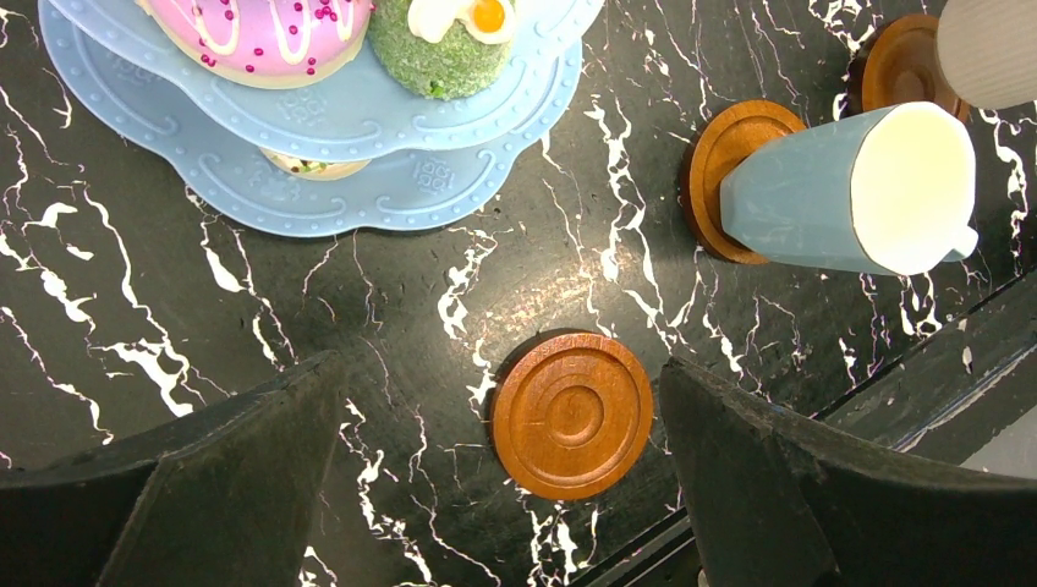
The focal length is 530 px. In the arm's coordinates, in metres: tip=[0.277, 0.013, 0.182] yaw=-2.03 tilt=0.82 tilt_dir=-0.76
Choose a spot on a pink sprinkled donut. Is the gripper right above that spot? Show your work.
Pink sprinkled donut: pixel (275, 43)
Spot straight below the gripper: (416, 300)
Error right in the picture ≈ -0.059 m
Error up in the picture ≈ 0.091 m
Picture right, in the arm's axes = (cos(yaw), sin(yaw)) = (cos(-2.03), sin(-2.03)) = (-0.443, -0.896)
Picture up, in the arm's axes = (-sin(yaw), cos(yaw)) = (0.896, -0.443)
Move = error right × picture right + error up × picture up = -0.059 × (-0.443, -0.896) + 0.091 × (0.896, -0.443) = (0.108, 0.013) m
New position = tip + move = (0.277, 0.013) + (0.108, 0.013) = (0.385, 0.026) m
Length of the move = √(0.108² + 0.013²) = 0.109 m
Lined up (within 0.02 m)? 0.109 ≥ 0.02, so no
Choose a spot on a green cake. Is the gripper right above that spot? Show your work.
Green cake: pixel (444, 67)
Spot straight below the gripper: (416, 300)
Error right in the picture ≈ -0.006 m, ignoring height (the point only appears right of the landing spot because of the viewpoint)
Error up in the picture ≈ 0.094 m
Picture right, in the arm's axes = (cos(yaw), sin(yaw)) = (cos(-2.03), sin(-2.03)) = (-0.443, -0.896)
Picture up, in the arm's axes = (-sin(yaw), cos(yaw)) = (0.896, -0.443)
Move = error right × picture right + error up × picture up = -0.006 × (-0.443, -0.896) + 0.094 × (0.896, -0.443) = (0.087, -0.036) m
New position = tip + move = (0.277, 0.013) + (0.087, -0.036) = (0.364, -0.023) m
Length of the move = √(0.087² + (-0.036)²) = 0.094 m
Lined up (within 0.02 m)? 0.094 ≥ 0.02, so no
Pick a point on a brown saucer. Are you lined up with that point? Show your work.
Brown saucer: pixel (570, 416)
Spot straight below the gripper: (416, 300)
Error right in the picture ≈ 0.097 m
Error up in the picture ≈ -0.077 m
Picture right, in the arm's axes = (cos(yaw), sin(yaw)) = (cos(-2.03), sin(-2.03)) = (-0.443, -0.896)
Picture up, in the arm's axes = (-sin(yaw), cos(yaw)) = (0.896, -0.443)
Move = error right × picture right + error up × picture up = 0.097 × (-0.443, -0.896) + (-0.077) × (0.896, -0.443) = (-0.112, -0.053) m
New position = tip + move = (0.277, 0.013) + (-0.112, -0.053) = (0.165, -0.040) m
Length of the move = √((-0.112)² + (-0.053)²) = 0.124 m
Lined up (within 0.02 m)? 0.124 ≥ 0.02, so no
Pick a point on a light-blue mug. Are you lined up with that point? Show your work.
Light-blue mug: pixel (848, 198)
Spot straight below the gripper: (416, 300)
Error right in the picture ≈ 0.184 m
Error up in the picture ≈ 0.054 m
Picture right, in the arm's axes = (cos(yaw), sin(yaw)) = (cos(-2.03), sin(-2.03)) = (-0.443, -0.896)
Picture up, in the arm's axes = (-sin(yaw), cos(yaw)) = (0.896, -0.443)
Move = error right × picture right + error up × picture up = 0.184 × (-0.443, -0.896) + 0.054 × (0.896, -0.443) = (-0.033, -0.189) m
New position = tip + move = (0.277, 0.013) + (-0.033, -0.189) = (0.244, -0.176) m
Length of the move = √((-0.033)² + (-0.189)²) = 0.192 m
Lined up (within 0.02 m)? 0.192 ≥ 0.02, so no
